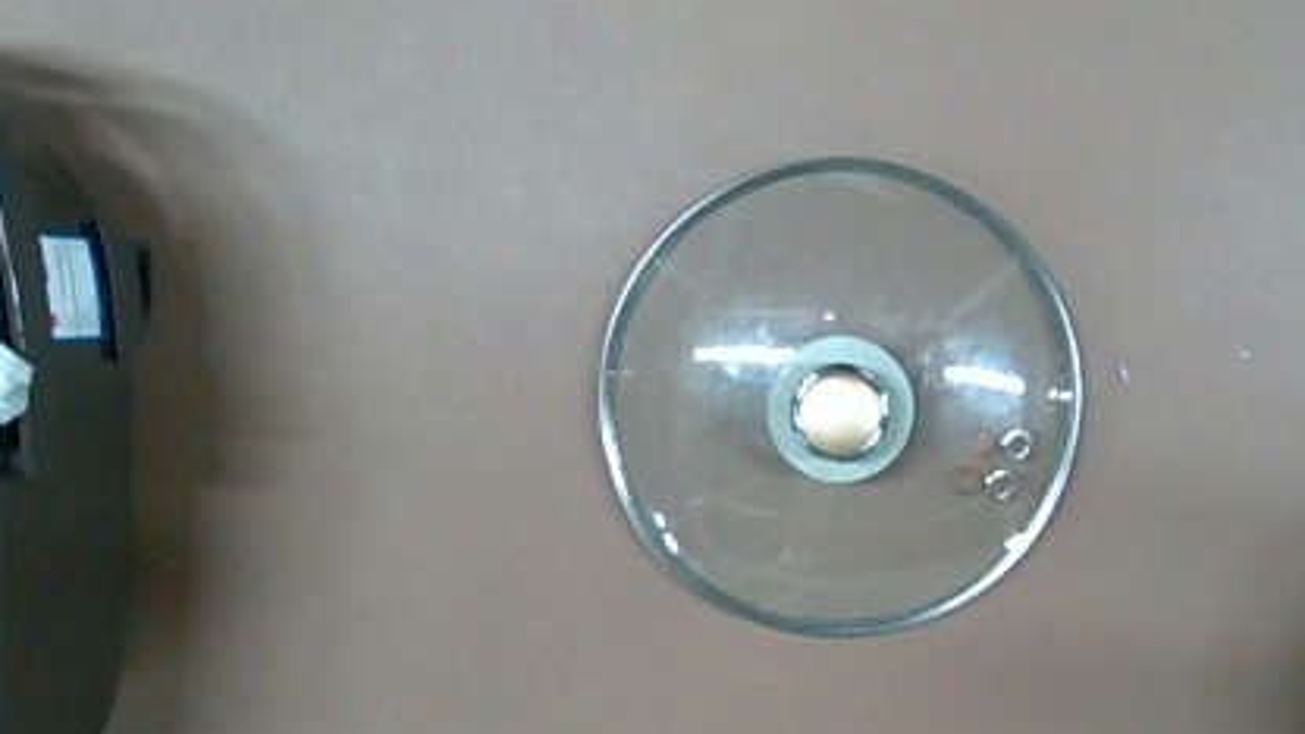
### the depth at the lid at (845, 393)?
559 millimeters

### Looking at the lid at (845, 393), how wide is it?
242 millimeters

